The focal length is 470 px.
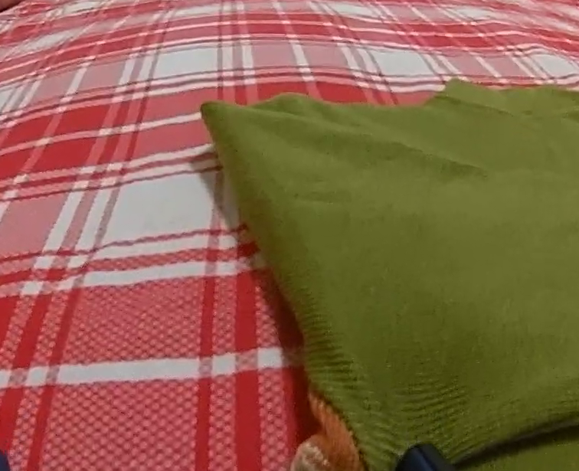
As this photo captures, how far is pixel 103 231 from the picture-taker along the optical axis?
18.1cm

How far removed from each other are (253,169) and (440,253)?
7.6 centimetres

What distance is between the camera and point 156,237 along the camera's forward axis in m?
0.177

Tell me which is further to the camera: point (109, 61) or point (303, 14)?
point (303, 14)

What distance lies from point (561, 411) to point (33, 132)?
30.0 centimetres

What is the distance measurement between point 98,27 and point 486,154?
0.406 meters

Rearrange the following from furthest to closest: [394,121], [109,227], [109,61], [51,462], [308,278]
1. [109,61]
2. [394,121]
3. [109,227]
4. [308,278]
5. [51,462]

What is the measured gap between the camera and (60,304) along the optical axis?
14.9 cm

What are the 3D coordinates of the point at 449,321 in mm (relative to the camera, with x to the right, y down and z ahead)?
(46, 22, 126)

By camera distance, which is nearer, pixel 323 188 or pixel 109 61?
pixel 323 188

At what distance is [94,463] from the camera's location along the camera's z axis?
10.6 centimetres

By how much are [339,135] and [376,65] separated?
15.8 cm

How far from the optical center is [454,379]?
0.116 m

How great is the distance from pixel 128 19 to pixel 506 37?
0.394 meters

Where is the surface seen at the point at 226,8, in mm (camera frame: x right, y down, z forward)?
(-55, -240, 450)

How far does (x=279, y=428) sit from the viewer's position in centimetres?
11.7

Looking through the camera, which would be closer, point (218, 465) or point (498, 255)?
point (218, 465)

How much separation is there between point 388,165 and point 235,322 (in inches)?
3.75

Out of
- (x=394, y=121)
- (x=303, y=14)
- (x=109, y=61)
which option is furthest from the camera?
(x=303, y=14)

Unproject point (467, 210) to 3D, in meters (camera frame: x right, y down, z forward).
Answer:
(0.068, -0.011, 0.170)

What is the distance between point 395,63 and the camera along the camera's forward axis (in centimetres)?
33.9

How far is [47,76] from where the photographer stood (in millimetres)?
329

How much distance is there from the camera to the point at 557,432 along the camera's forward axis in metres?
0.109
